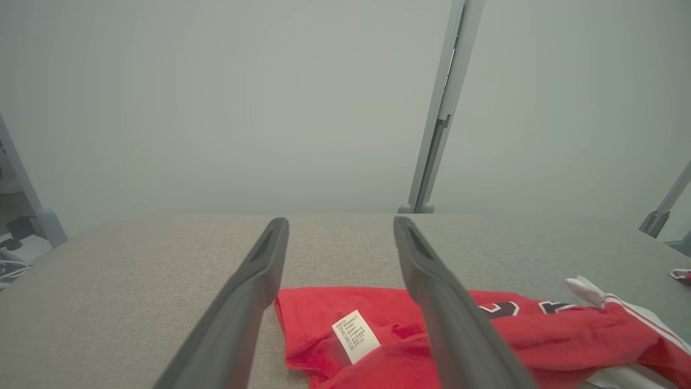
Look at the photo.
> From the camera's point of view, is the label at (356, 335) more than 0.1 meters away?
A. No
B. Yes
B
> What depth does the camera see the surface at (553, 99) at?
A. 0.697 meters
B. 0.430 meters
A
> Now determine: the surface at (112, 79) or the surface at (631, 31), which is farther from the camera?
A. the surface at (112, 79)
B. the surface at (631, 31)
B
